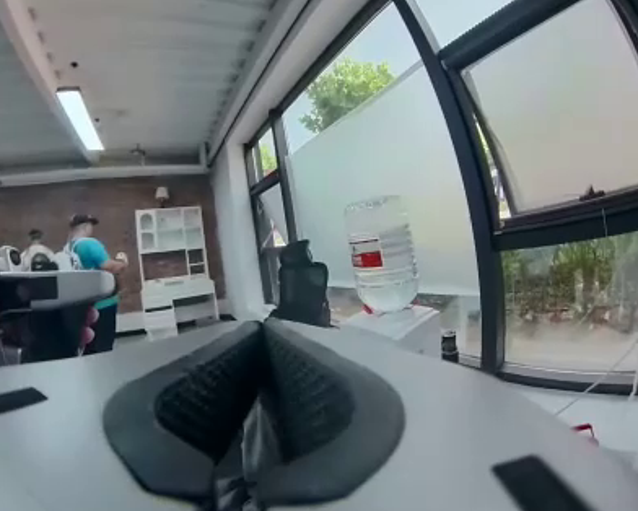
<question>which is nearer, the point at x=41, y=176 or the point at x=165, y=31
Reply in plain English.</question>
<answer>The point at x=165, y=31 is the nearer one.</answer>
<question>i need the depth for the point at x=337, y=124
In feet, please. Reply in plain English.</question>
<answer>6.1 feet or so.</answer>
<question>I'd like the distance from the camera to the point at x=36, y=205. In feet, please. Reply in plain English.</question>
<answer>Around 8.1 feet.</answer>
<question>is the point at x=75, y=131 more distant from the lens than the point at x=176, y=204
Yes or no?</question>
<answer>No</answer>
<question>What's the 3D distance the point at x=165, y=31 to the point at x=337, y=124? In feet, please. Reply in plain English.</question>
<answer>They're about 5.6 feet apart.</answer>
